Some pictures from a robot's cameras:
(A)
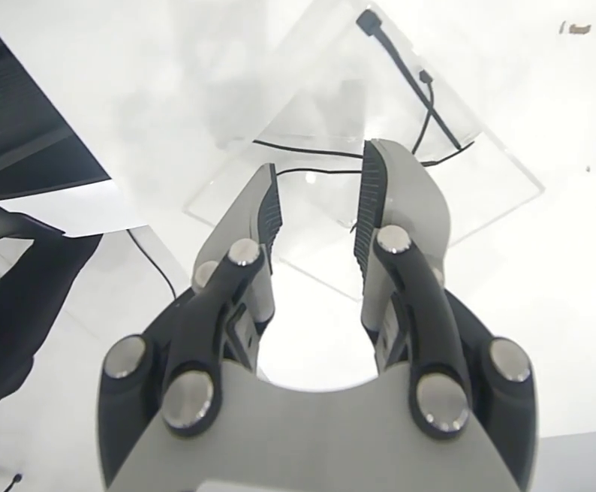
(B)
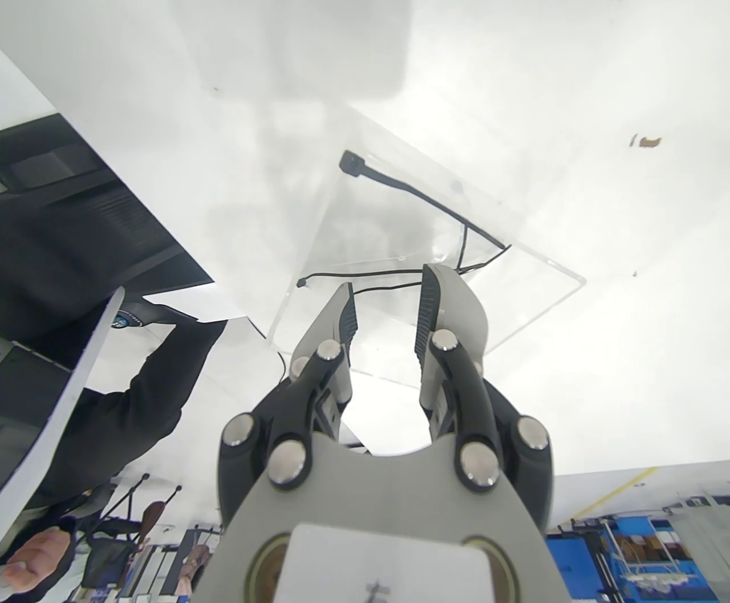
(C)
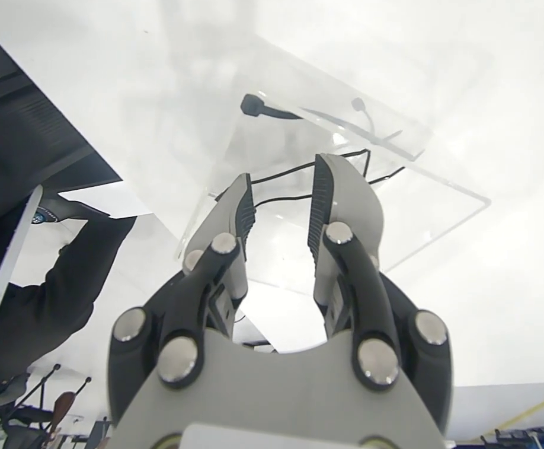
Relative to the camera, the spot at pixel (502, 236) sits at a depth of 17 cm.
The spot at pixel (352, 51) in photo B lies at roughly 8 cm from the camera.
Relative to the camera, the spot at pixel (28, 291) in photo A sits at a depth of 80 cm.
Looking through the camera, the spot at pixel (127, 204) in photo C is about 65 cm away.
